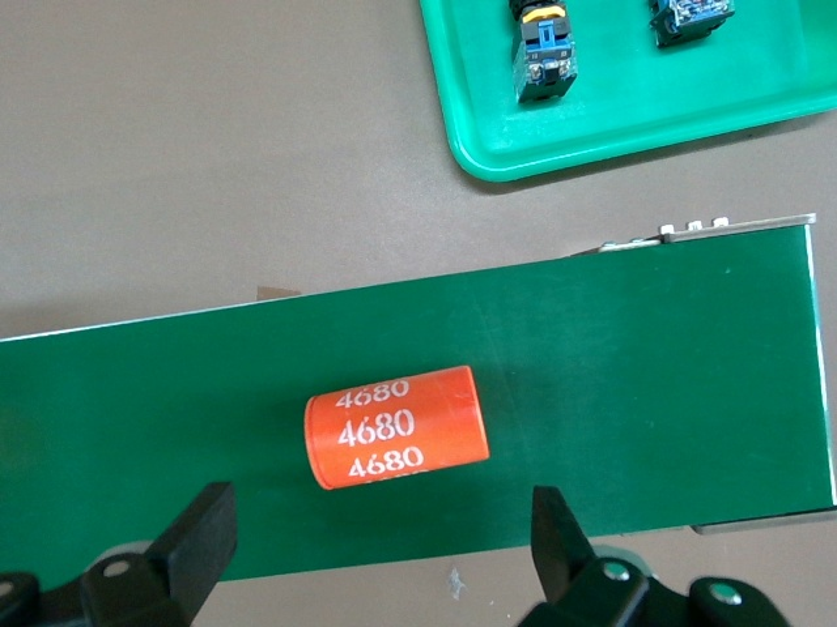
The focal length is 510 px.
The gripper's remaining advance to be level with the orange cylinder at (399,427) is 3 cm.
